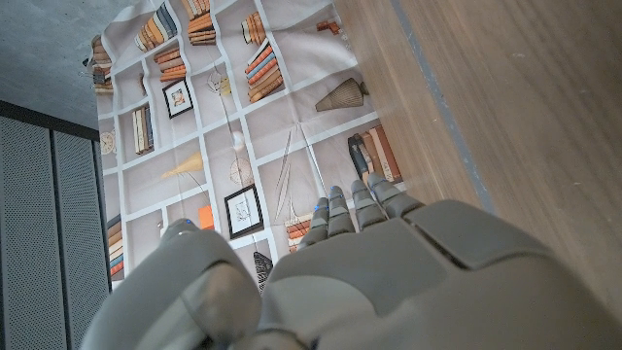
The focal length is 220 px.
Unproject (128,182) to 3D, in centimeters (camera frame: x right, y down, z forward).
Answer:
(-55.5, 0.5, 67.7)

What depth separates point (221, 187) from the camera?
0.590 meters

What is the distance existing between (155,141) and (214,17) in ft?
1.365

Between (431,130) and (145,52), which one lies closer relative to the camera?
(431,130)

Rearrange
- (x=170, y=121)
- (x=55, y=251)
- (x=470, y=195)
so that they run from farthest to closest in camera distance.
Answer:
(x=55, y=251) > (x=170, y=121) > (x=470, y=195)

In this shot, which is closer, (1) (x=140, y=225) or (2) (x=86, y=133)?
(1) (x=140, y=225)

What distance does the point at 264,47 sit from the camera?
0.627 meters

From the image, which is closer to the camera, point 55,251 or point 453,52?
point 453,52

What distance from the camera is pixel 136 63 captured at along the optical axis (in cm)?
77.6

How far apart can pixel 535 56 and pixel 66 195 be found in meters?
1.761

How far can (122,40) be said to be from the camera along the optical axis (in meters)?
0.783

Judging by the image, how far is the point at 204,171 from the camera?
0.613 m

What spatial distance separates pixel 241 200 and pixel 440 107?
0.473 m

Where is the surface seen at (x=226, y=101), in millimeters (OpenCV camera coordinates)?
(-233, -213, 635)

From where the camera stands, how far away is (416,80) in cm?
28.5

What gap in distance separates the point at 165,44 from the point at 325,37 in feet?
1.868

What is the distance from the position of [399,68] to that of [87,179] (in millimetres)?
1728

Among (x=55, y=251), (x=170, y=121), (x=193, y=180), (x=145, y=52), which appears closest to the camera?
(x=193, y=180)

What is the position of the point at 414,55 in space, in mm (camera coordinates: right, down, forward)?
(135, -143, 270)

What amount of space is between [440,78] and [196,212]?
60.3 centimetres

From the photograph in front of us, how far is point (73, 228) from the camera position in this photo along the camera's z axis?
3.751ft

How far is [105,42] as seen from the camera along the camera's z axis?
78.7 cm

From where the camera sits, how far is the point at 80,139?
51.54 inches
